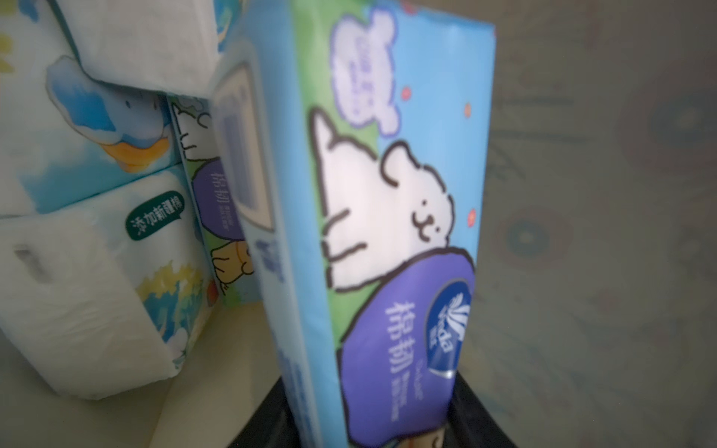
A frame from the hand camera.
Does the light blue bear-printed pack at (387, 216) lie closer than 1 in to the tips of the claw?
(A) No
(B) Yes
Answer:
A
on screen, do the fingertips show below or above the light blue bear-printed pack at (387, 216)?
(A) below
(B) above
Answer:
A
